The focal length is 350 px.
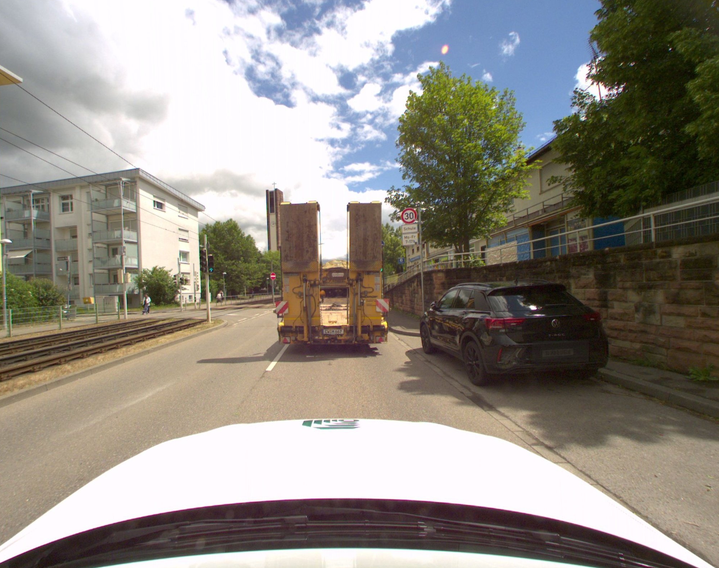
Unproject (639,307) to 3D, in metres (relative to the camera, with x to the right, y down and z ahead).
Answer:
(4.27, 0.35, 5.85)

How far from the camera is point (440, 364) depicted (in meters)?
6.92

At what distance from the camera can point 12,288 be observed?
15.7m

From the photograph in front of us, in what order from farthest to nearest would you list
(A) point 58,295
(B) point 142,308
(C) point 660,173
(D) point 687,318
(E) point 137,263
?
1. (E) point 137,263
2. (B) point 142,308
3. (A) point 58,295
4. (C) point 660,173
5. (D) point 687,318

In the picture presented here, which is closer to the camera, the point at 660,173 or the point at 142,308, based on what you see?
the point at 660,173

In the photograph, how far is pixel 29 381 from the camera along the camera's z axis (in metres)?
5.89

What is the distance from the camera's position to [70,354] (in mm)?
8229

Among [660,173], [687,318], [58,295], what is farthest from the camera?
[58,295]

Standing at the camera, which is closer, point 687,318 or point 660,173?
point 687,318

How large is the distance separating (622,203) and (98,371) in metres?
12.5

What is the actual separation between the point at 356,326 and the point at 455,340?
7.89 ft

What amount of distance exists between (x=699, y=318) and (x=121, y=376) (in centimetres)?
879

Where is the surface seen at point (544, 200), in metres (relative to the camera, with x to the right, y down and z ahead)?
(9.25, -4.16, 18.81)

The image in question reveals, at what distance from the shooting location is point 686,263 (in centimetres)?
510

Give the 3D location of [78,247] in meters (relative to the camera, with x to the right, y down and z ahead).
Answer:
(-30.13, -3.90, 34.55)

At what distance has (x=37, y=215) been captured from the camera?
1335 inches

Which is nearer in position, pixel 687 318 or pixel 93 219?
pixel 687 318

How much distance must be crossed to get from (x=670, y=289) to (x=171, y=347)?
10.2 meters

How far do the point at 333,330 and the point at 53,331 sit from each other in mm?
14684

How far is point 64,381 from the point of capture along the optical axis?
17.4ft

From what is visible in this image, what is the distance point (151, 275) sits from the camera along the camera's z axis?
32020 millimetres

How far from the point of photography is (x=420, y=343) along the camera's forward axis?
29.7 feet

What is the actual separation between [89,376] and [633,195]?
12.1m
